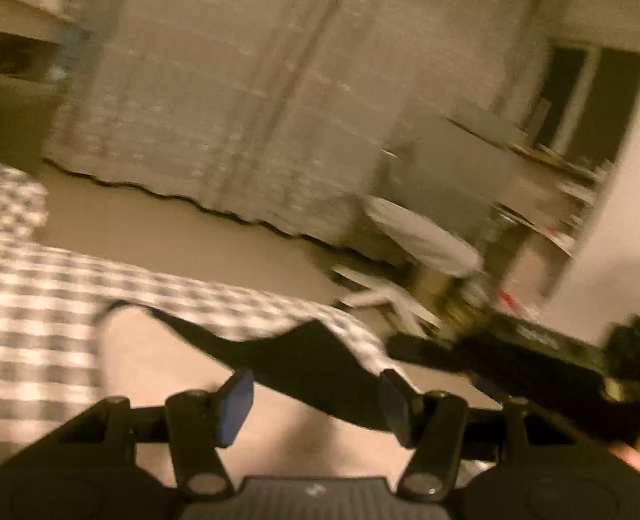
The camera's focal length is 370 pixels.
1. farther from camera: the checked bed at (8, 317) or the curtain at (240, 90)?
The curtain.
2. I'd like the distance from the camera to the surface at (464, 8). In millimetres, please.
1706 mm.
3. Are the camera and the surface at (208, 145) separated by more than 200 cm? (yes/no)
No.
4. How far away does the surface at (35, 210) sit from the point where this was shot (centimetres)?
42.0 cm.
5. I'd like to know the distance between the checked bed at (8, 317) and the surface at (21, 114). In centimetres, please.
39.0 cm.
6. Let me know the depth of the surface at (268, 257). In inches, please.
66.1 in.
